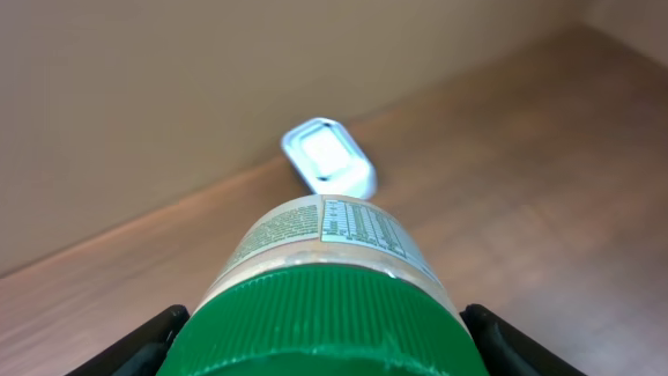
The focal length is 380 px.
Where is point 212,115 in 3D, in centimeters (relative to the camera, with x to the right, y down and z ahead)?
(-17.2, -10.2, 52.5)

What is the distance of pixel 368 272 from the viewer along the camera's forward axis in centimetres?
7.6

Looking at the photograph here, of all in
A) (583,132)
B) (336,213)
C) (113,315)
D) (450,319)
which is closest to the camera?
(450,319)

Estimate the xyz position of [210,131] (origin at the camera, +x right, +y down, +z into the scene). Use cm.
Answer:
(-18.0, -8.3, 54.5)

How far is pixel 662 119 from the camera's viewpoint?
2.189 feet

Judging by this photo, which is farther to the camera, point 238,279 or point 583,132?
point 583,132

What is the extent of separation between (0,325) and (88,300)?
11.5 cm

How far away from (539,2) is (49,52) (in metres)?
0.792

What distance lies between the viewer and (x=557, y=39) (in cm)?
81.3

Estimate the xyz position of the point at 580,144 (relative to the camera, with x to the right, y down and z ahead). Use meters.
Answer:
(0.420, -0.075, 0.640)

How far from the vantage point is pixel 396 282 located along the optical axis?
0.252 ft

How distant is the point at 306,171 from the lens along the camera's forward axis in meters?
0.536

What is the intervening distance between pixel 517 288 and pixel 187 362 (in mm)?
524

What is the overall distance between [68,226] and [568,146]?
31.58 inches

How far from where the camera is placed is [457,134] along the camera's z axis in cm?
66.3

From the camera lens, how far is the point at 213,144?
56.5 cm

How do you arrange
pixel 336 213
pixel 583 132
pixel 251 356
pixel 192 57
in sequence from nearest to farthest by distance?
pixel 251 356, pixel 336 213, pixel 192 57, pixel 583 132

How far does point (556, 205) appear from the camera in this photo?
22.49 inches

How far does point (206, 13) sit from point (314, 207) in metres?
0.396

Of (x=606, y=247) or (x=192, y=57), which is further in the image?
(x=606, y=247)

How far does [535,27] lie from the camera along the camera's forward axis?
2.538ft

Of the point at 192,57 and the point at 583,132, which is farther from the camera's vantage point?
the point at 583,132

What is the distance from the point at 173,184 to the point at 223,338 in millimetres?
572
